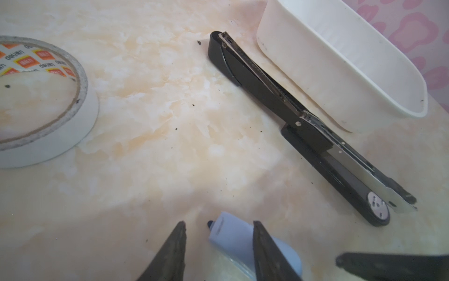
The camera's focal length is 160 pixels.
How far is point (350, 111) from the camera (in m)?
0.202
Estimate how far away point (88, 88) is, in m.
0.121
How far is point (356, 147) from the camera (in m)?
0.226
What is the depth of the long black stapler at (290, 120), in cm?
18.7
